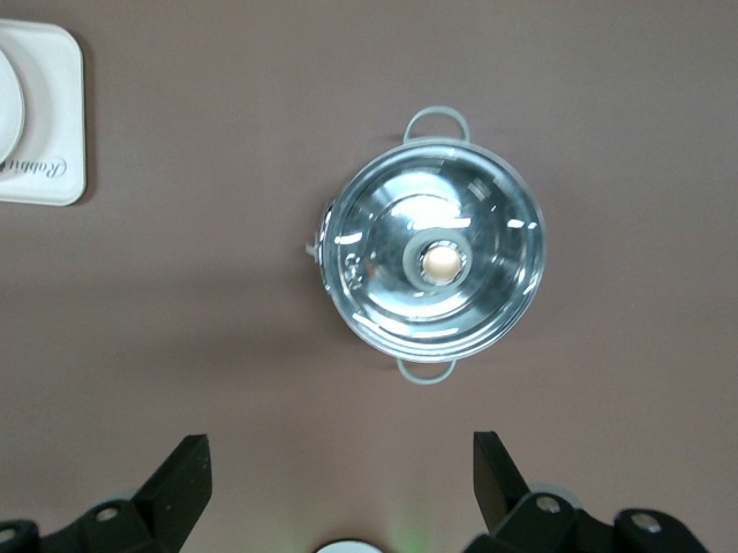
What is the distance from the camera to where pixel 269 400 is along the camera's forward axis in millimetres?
651

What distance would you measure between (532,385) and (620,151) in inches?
13.61

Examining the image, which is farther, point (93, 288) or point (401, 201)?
point (93, 288)

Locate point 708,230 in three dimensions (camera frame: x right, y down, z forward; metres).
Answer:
(0.465, -0.066, 0.611)

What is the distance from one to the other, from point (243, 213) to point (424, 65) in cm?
30.5

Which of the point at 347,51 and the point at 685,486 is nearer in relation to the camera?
the point at 347,51

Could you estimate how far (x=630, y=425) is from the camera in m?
0.665

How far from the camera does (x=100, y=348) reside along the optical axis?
63.3 cm

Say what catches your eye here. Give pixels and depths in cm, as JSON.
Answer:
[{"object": "tray", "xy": [52, 115], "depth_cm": 57.2}]

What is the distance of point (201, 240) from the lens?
1.989 feet

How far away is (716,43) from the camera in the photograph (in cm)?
56.5

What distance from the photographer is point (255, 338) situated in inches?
24.92

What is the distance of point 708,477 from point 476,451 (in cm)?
76.7

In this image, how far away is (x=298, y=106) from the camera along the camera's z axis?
1.886 ft

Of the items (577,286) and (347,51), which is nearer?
(347,51)

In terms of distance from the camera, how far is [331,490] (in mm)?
679

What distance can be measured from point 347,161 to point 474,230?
0.618 feet

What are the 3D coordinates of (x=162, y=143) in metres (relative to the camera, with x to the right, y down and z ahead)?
(-0.275, -0.177, 0.581)
